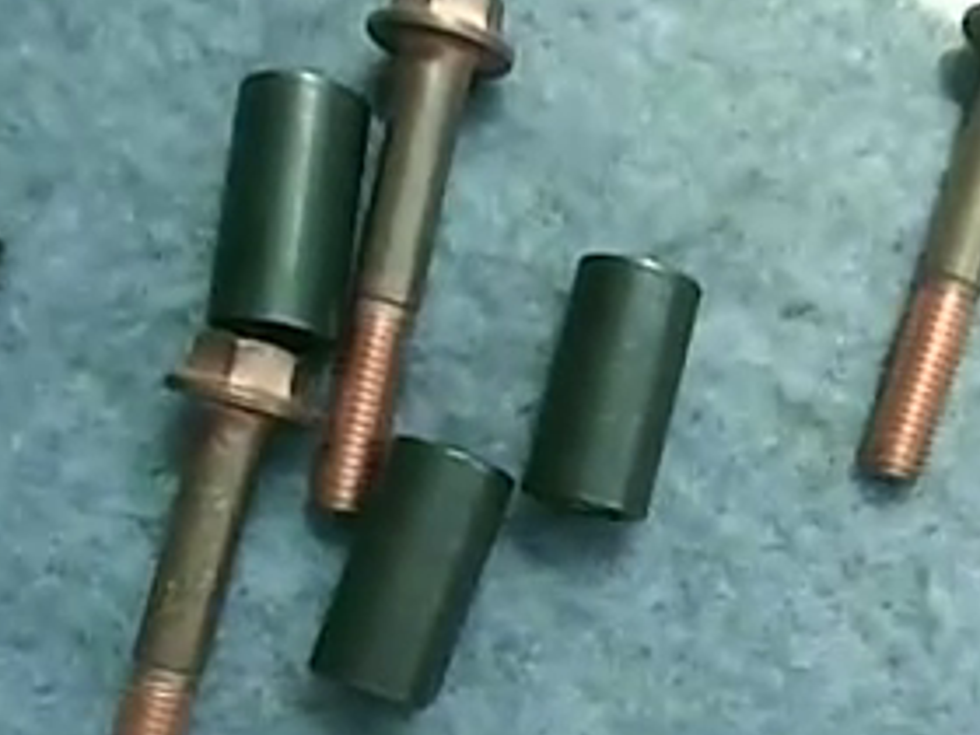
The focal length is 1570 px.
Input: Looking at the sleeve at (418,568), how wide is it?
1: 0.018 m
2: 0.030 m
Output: 1
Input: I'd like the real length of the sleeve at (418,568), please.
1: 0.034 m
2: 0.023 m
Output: 1
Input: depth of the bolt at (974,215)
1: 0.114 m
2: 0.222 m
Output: 2
